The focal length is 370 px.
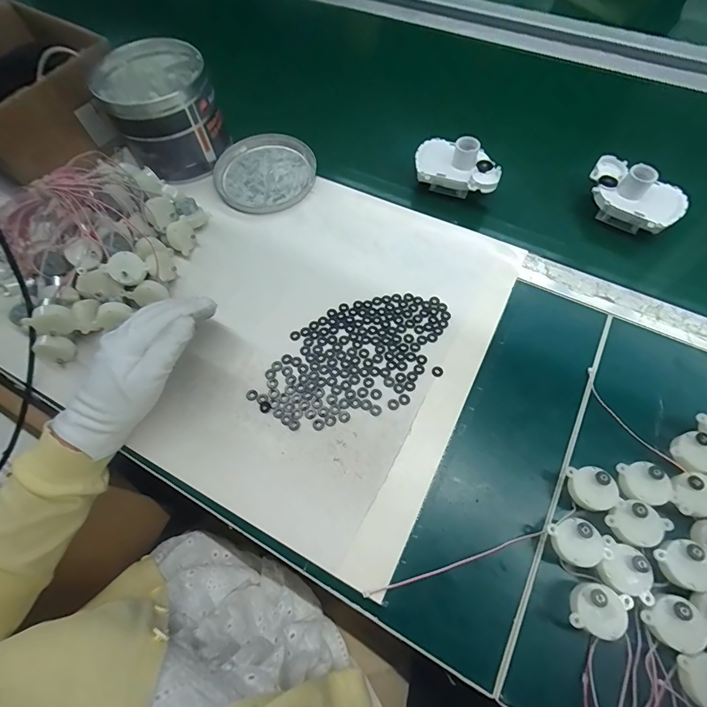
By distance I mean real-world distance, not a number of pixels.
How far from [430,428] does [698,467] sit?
20.7 cm

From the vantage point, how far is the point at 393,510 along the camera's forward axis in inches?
12.22

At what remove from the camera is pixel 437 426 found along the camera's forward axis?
1.110 feet

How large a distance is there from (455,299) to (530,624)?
288mm

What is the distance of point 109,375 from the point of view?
300mm

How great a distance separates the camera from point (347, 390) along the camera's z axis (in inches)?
14.06

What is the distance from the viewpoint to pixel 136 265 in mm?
370

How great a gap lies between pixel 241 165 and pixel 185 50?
13.0cm

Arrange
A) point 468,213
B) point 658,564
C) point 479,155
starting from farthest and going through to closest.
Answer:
point 468,213 > point 479,155 > point 658,564

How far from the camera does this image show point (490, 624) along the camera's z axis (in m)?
0.278

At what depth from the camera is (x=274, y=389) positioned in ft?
1.176

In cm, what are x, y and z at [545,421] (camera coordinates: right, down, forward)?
(17.5, 6.2, 33.8)

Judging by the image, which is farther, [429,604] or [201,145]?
[201,145]

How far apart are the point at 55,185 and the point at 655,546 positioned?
593 millimetres

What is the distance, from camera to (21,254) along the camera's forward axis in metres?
0.359

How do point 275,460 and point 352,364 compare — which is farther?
point 352,364

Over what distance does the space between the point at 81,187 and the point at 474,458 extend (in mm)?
456

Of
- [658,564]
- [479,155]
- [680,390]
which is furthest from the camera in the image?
[479,155]

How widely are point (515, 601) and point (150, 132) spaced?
0.583m

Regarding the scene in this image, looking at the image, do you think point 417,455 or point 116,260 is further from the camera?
point 116,260

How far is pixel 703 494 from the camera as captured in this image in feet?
0.929

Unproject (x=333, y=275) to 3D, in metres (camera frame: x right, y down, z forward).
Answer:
(-0.022, -0.087, 0.415)

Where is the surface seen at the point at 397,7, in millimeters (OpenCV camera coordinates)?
(80, -632, 678)
